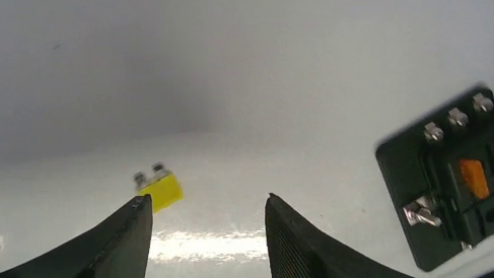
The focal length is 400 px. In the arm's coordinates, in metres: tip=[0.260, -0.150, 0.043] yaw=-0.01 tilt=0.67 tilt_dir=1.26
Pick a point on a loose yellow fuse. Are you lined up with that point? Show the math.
Loose yellow fuse: pixel (159, 188)
Going straight down, the gripper lands at: (175, 172)
Gap right in the picture: about -0.008 m
Gap up in the picture: about -0.008 m
Picture right, in the arm's axes = (cos(yaw), sin(yaw)) = (cos(-0.01), sin(-0.01)) = (1.000, -0.010)
Picture up, in the arm's axes = (-sin(yaw), cos(yaw)) = (0.010, 1.000)
Move = gap right * picture right + gap up * picture up = -0.008 * (1.000, -0.010) + (-0.008) * (0.010, 1.000) = (-0.008, -0.008) m
Target = tip + move = (0.260, -0.150) + (-0.008, -0.008) = (0.252, -0.158) m
Length of the move = sqrt((-0.008)^2 + (-0.008)^2) = 0.011 m
Lined up (within 0.02 m)? 0.011 < 0.02, so yes
